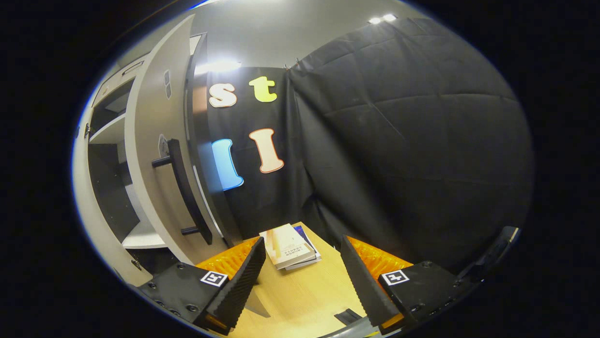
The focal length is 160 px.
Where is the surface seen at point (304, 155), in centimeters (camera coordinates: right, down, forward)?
(3.4, -11.8, 118.9)

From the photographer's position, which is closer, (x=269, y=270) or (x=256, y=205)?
(x=269, y=270)

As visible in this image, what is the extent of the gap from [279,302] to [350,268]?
0.627 meters

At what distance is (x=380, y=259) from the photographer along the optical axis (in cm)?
8.6

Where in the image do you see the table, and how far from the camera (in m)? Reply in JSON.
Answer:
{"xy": [306, 296], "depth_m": 0.453}

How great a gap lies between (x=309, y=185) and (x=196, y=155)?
0.993 m

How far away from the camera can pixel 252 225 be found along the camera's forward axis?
0.996 m

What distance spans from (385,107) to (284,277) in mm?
986

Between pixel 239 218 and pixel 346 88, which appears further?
pixel 239 218

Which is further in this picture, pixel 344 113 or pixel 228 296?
pixel 344 113

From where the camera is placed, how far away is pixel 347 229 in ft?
3.430

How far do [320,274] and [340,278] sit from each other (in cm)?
9.4

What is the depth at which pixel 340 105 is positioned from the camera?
79.0 cm

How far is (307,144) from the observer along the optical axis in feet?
3.669

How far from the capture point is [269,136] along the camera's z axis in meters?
1.066

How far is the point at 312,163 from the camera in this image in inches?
44.53

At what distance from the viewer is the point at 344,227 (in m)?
1.089

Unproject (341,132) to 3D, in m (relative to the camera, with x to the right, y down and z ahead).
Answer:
(0.230, -0.232, 0.844)
